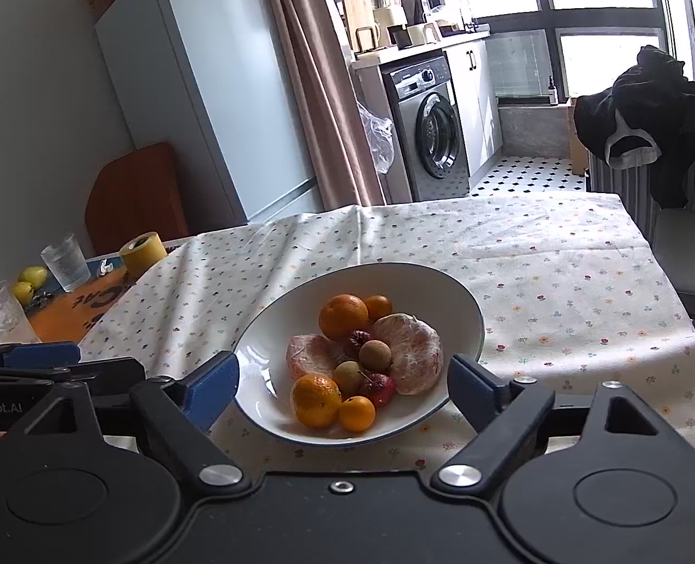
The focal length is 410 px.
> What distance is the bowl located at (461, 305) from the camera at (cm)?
About 32.0 cm from the camera.
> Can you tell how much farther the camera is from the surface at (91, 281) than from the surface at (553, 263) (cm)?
It's 32.1 cm deeper.
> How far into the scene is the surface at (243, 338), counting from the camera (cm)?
Roughly 35.1 cm.
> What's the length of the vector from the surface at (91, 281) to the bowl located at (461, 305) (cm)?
approx 71.1 cm
